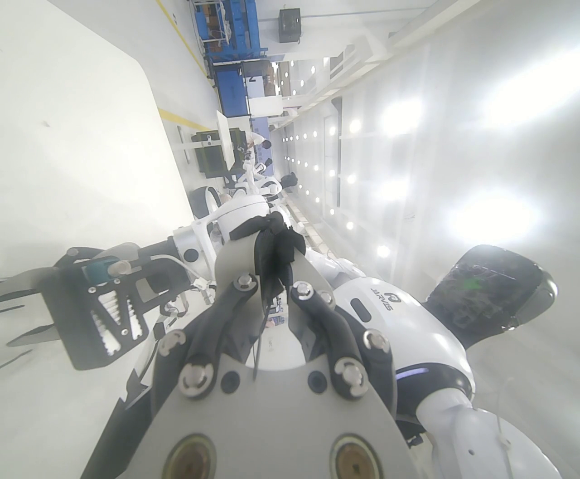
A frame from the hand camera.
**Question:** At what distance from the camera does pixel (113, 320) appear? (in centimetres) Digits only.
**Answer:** 13.3

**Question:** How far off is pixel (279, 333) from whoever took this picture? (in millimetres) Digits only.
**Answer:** 491

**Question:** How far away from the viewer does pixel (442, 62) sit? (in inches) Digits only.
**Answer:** 146.3

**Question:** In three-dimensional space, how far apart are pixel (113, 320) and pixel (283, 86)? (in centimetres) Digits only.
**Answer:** 772.8

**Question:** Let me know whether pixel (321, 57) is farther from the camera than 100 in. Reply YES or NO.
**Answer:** YES.

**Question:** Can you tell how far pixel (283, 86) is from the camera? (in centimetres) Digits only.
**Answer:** 625.4

